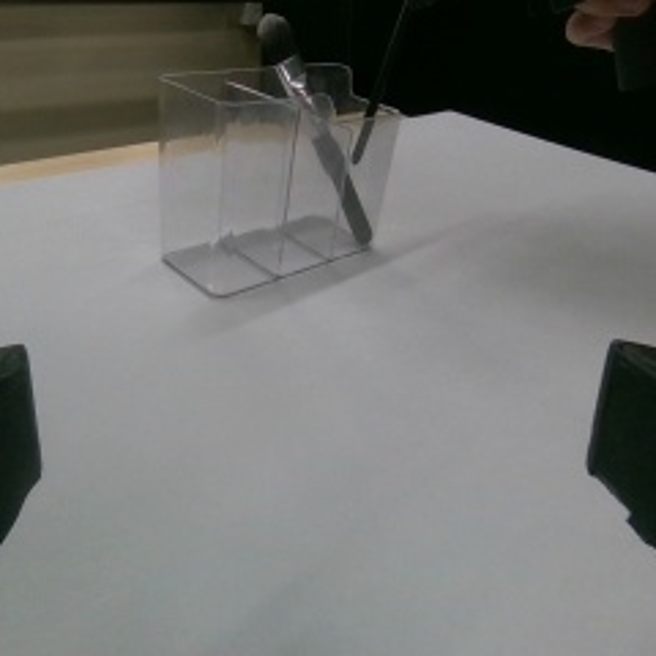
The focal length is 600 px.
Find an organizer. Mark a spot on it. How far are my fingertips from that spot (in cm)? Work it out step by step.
Where the fingertips would meet: at (305, 368), depth: about 11.4 cm
Organizer: at (263, 176), depth: about 28.7 cm
Forward = object depth - fingertip depth = 28.7 - 11.4 = 17.3 cm
Right of the fingertips: about -0.6 cm
Down from the fingertips: about -8.1 cm
Total distance = sqrt(forward^2 + right^2 + down^2) = sqrt(17.3^2 + (-0.6)^2 + (-8.1)^2) = 19.1 cm
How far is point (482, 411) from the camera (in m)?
0.256
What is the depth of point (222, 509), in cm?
20.1
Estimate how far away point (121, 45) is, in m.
1.545
